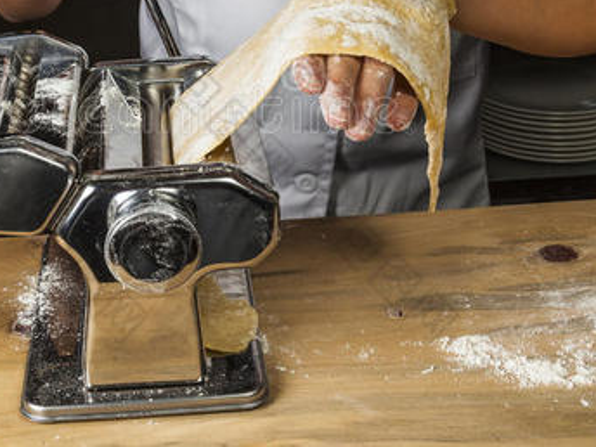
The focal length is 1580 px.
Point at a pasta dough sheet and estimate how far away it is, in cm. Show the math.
Pixel: (326, 28)
Edges: (170, 111), (454, 7)
Size in the image = sqrt((454 - 170)**2 + (111 - 7)**2) = 302 px
Actual size ~ 21.4 cm
Distance = focal length * actual size / size in the image = 1580 * 21.4 / 302 = 112.0 cm
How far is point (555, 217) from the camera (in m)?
1.323
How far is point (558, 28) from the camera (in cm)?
125.9
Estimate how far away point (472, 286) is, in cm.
123.8
